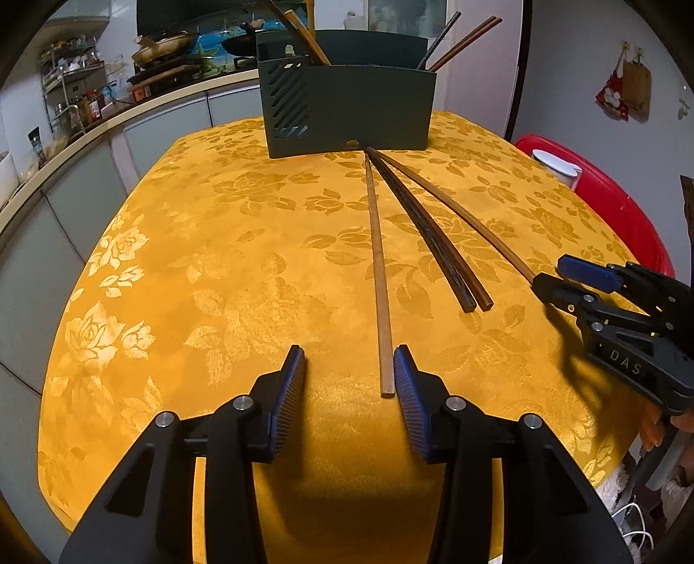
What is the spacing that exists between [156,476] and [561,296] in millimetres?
207

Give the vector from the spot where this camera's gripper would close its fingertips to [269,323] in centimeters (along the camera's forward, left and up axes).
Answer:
(1.3, 4.3, 1.5)

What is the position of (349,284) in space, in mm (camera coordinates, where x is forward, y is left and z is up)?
(163, -2, 2)

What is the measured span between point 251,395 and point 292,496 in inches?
2.06

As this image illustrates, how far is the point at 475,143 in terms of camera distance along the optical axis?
1.209 feet

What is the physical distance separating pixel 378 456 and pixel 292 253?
0.136 metres

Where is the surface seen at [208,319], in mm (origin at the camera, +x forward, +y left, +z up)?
(144, 83, -19)

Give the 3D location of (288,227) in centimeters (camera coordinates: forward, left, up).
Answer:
(20.1, 4.5, 4.7)

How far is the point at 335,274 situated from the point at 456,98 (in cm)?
87.1

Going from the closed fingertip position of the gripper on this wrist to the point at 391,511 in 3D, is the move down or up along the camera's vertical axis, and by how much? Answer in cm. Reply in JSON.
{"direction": "down", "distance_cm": 5.9}

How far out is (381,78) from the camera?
0.767 ft

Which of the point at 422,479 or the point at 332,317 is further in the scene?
the point at 332,317

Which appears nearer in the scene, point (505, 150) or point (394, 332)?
point (394, 332)

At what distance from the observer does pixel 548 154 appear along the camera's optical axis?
482 mm

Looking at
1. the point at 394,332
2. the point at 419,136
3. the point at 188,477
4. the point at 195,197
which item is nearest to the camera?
the point at 188,477

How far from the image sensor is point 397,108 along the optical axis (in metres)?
0.268

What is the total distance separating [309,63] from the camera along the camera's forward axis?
8.29 inches

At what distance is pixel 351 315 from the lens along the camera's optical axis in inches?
5.84

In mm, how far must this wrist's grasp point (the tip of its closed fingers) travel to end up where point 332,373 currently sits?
10

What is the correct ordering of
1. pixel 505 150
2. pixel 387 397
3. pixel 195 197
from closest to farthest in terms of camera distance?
1. pixel 387 397
2. pixel 195 197
3. pixel 505 150

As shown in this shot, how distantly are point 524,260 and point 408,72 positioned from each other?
0.801 ft

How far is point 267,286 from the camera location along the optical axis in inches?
6.35

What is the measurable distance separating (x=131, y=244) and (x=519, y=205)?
1.318 feet

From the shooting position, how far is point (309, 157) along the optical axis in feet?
0.963

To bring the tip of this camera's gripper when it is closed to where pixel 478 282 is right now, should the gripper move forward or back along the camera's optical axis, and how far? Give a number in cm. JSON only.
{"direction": "forward", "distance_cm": 2.7}

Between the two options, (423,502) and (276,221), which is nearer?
(423,502)

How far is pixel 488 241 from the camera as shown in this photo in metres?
0.193
